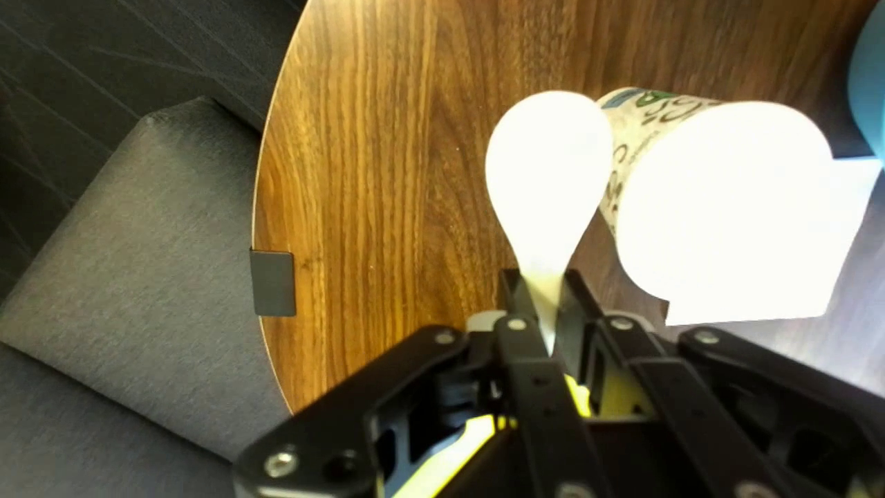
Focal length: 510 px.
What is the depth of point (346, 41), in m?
0.274
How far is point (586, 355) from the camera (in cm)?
13.6
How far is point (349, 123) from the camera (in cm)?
29.4
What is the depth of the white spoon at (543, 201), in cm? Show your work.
True span ≈ 3.6 cm
Endpoints: (485, 176), (590, 221)
Apparent span = √((590 - 485)² + (221 - 176)²) = 114 px
Depth = focal length · true span / apparent span = 510 · 3.6 / 114 = 16.1 cm
